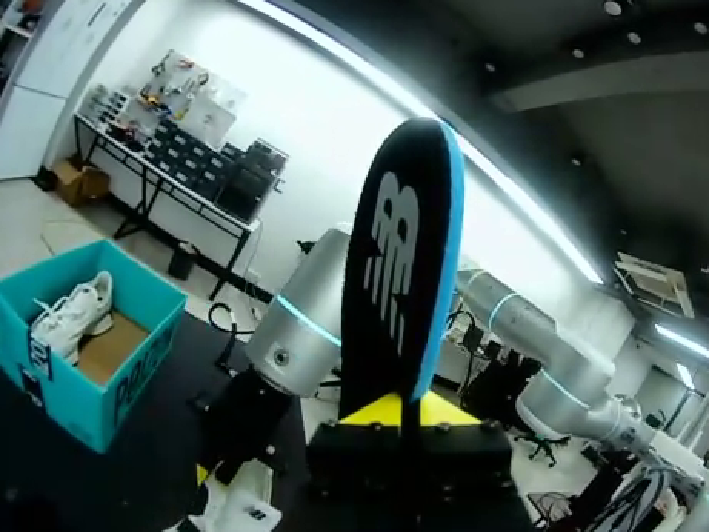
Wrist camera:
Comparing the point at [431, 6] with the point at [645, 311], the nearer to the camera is the point at [431, 6].
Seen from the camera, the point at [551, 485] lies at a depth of 252 cm.
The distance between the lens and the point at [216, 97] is 294 cm.
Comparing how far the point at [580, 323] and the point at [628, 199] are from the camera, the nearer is the point at [628, 199].
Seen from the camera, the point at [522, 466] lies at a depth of 274 cm.
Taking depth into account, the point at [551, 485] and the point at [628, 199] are 373 cm apart.
